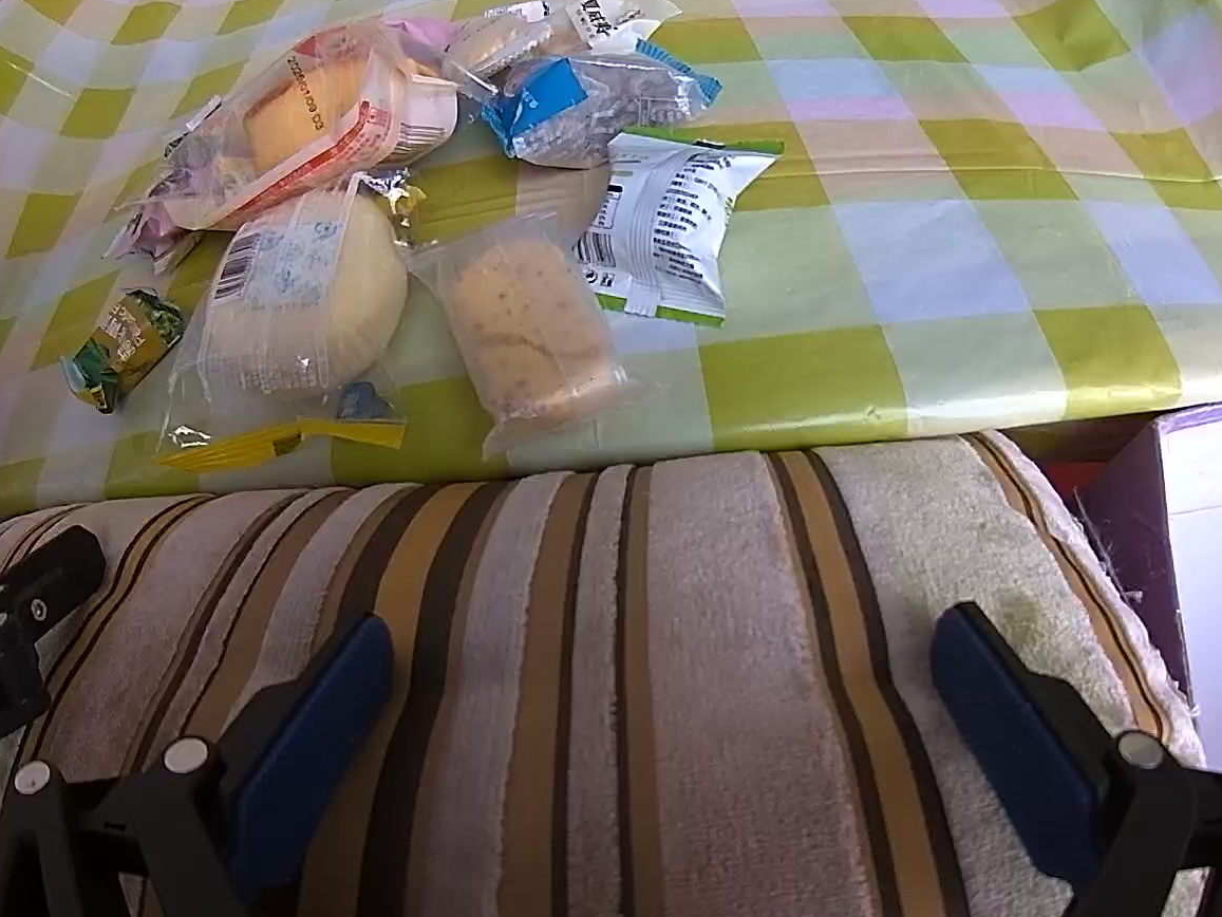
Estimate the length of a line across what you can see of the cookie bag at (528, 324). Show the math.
Actual span: about 4.1 cm
Endpoints: (460, 351), (595, 299)
Apparent span = sqrt((595 - 460)^2 + (351 - 299)^2) = 145 px
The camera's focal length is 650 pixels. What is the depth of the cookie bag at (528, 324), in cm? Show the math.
Distance = focal length * actual span / apparent span = 650 * 4.1 / 145 = 18.4 cm
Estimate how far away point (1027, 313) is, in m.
0.19
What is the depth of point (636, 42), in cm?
25.0
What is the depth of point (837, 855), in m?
0.08
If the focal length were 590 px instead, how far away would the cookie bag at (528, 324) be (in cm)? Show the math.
Distance = focal length * actual span / apparent span = 590 * 4.1 / 145 = 16.7 cm
